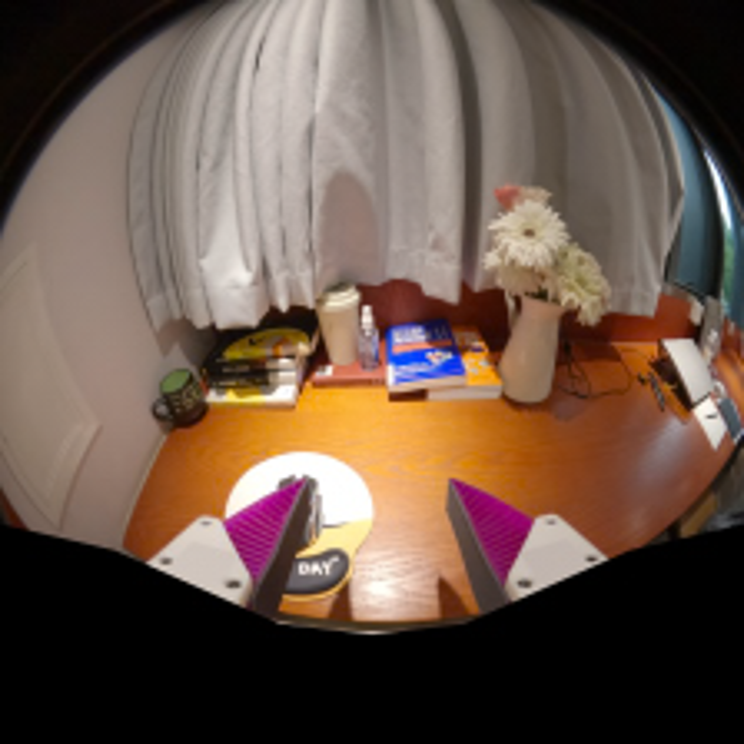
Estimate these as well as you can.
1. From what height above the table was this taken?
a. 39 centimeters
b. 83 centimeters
a
